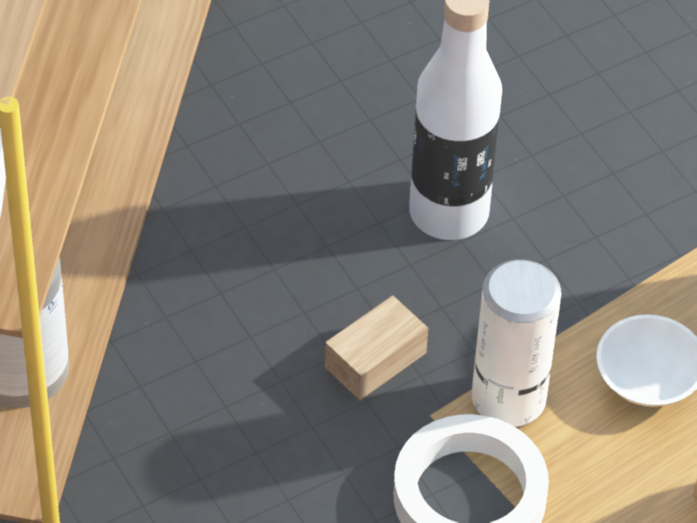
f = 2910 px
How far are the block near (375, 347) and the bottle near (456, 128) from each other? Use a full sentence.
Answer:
Between the block near (375, 347) and the bottle near (456, 128), the distance is 0.16 metres.
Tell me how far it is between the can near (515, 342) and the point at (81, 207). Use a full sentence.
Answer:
The actual distance between the can near (515, 342) and the point at (81, 207) is close to 0.38 metres.
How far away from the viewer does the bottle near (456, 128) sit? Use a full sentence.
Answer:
The bottle near (456, 128) sits 2.06 metres from the camera.
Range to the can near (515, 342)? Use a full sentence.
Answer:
From where the picture was taken, the can near (515, 342) is about 1.98 metres away.
